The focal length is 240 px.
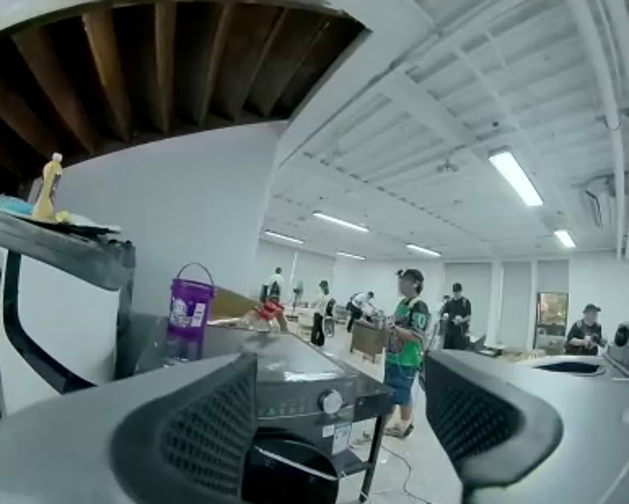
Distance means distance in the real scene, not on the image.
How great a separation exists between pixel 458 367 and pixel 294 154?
269.7 centimetres

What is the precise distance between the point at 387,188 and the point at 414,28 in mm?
2593

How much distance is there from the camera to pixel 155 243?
167.8cm

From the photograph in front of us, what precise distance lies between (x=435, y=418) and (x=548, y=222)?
4.559 m

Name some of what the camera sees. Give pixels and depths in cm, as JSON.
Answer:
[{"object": "machine", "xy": [297, 400], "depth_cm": 58.8}]

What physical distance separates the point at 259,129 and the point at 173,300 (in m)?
1.759

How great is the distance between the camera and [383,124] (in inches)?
81.83

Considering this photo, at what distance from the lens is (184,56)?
1.018m

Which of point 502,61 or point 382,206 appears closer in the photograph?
point 502,61

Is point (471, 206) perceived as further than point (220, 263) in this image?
Yes

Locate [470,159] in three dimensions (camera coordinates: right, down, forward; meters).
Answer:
(1.421, -0.851, 1.907)

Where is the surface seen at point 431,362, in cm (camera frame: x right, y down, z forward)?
(4.3, 4.2, 8.2)

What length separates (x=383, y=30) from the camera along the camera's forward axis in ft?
3.101

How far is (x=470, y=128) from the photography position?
5.768 ft

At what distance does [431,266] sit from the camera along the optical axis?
5.692 metres

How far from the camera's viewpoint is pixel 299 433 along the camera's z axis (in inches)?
22.57

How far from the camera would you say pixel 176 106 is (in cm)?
149.9

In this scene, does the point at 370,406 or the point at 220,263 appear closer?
the point at 370,406
